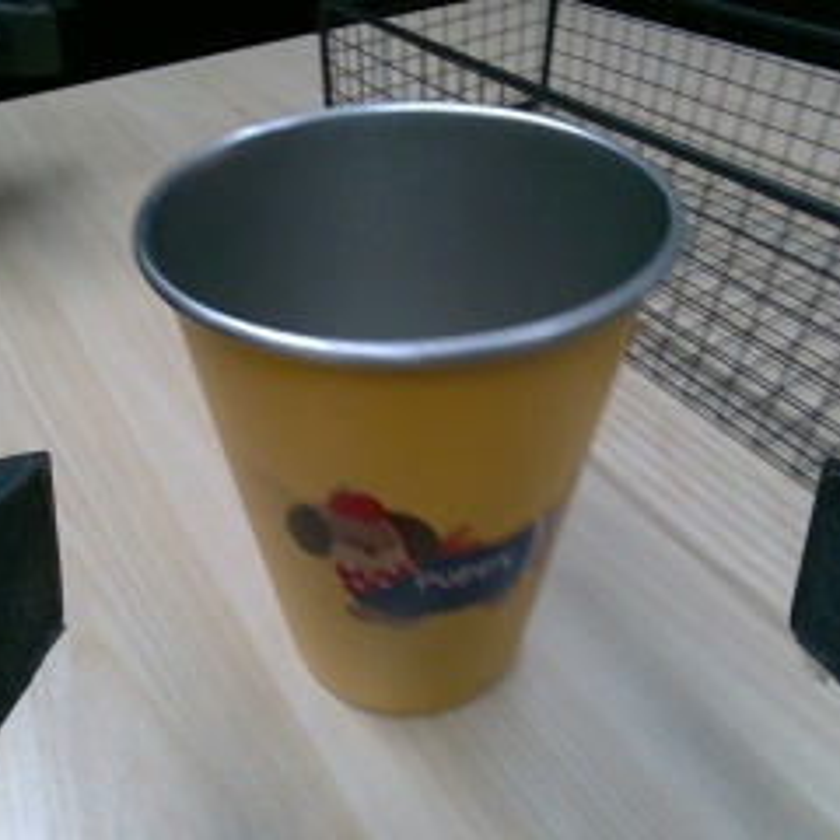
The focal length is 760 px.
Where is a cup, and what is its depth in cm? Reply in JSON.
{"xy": [404, 253], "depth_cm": 16.9}
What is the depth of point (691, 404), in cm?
24.9
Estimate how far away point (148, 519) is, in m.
0.222
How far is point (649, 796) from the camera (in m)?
0.158
